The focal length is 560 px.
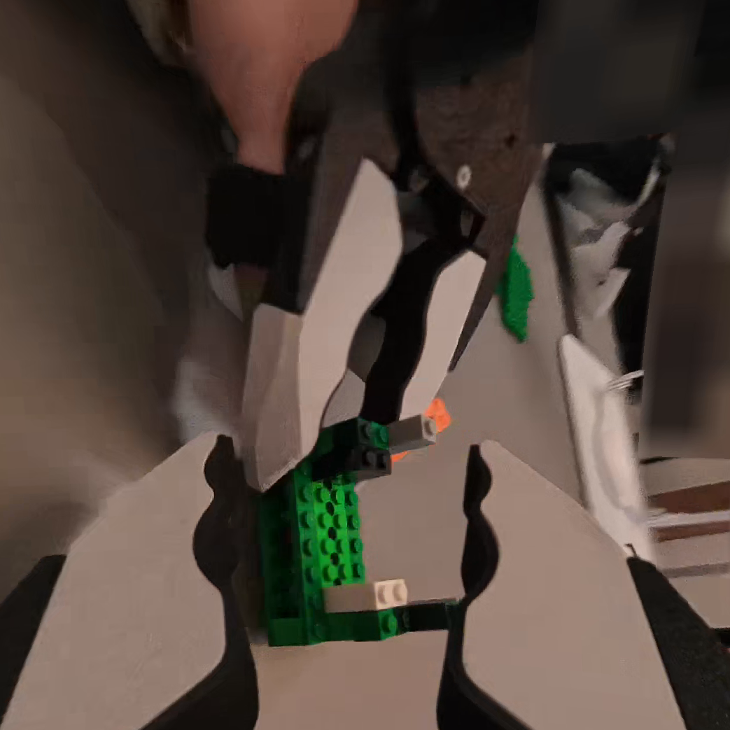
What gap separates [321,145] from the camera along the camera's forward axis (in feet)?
0.451

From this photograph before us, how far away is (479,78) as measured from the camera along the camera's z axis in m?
0.164

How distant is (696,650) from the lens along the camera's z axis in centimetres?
7.0

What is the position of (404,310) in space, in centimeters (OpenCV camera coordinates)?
(1.3, -1.5, 19.2)

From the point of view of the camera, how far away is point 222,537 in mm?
100

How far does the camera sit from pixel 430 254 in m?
0.192

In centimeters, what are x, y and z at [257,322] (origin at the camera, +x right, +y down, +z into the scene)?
(-2.8, -0.9, 15.3)

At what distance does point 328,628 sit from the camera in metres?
0.152

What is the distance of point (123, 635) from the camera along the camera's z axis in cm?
6.9

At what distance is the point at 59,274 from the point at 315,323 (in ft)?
0.238

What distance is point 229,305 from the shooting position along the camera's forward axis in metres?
0.187

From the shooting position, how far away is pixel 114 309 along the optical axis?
0.170 meters

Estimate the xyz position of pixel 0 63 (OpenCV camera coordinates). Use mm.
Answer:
(-100, -79, 173)
